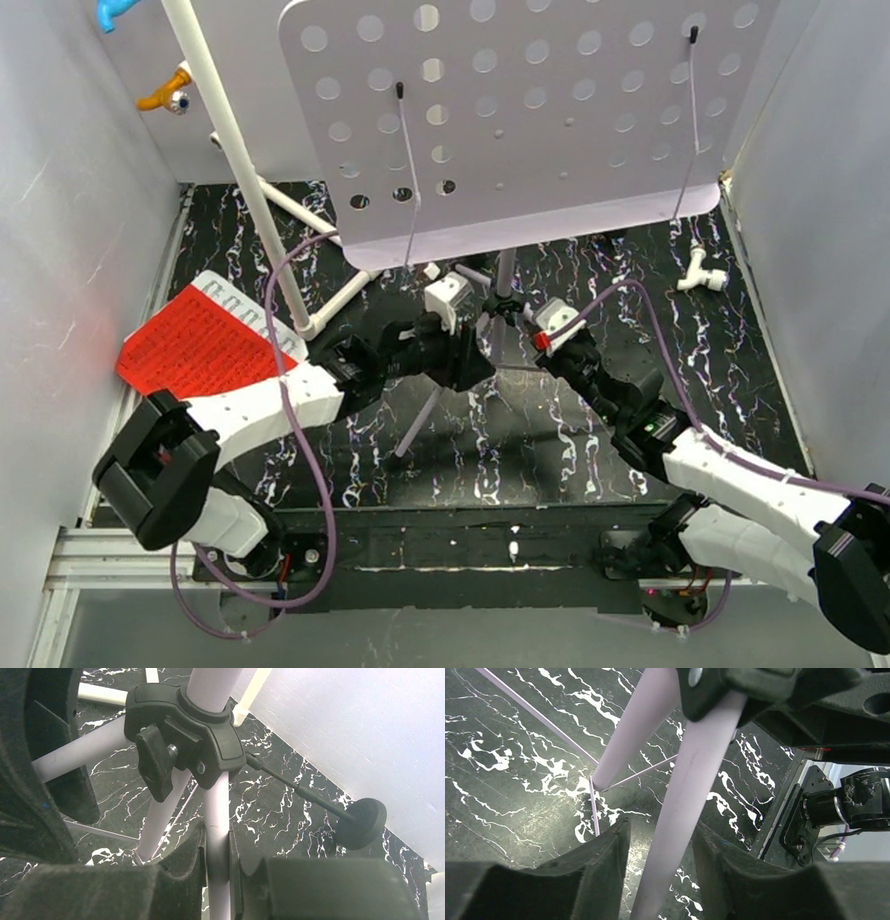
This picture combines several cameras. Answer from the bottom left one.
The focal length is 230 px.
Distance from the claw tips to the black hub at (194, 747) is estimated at 6cm.
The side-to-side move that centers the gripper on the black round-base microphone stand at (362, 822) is 27cm to the right.
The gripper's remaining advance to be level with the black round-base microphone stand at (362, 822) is 14cm.
